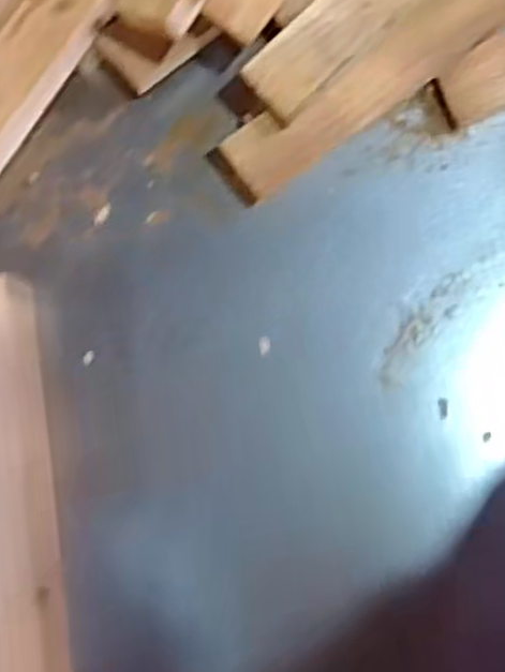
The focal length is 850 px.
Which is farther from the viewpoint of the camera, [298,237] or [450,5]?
[298,237]

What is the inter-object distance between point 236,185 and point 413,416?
20.8 centimetres

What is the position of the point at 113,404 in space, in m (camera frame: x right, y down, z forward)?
(-0.093, 0.044, 0.616)

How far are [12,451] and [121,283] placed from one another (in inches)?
5.14

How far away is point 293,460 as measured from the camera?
61.8 centimetres

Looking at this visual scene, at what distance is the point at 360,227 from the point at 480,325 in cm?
11.3

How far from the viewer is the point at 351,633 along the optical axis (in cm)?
60.7

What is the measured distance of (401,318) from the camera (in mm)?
620

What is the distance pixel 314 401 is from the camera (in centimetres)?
62.0

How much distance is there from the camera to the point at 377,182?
2.036 ft

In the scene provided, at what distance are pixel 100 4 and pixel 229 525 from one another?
1.174ft

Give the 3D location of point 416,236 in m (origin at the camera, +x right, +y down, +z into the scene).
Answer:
(0.122, -0.074, 0.620)

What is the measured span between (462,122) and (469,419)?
218 mm

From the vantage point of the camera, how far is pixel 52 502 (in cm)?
60.5

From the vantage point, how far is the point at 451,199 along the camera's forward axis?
0.617 m

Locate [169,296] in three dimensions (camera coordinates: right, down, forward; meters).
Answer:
(-0.056, -0.030, 0.617)

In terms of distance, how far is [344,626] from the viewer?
1.992 ft

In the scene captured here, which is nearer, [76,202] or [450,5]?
[450,5]

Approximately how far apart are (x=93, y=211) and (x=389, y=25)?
0.250m

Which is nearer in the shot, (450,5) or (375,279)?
(450,5)

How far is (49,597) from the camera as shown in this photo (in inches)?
22.98
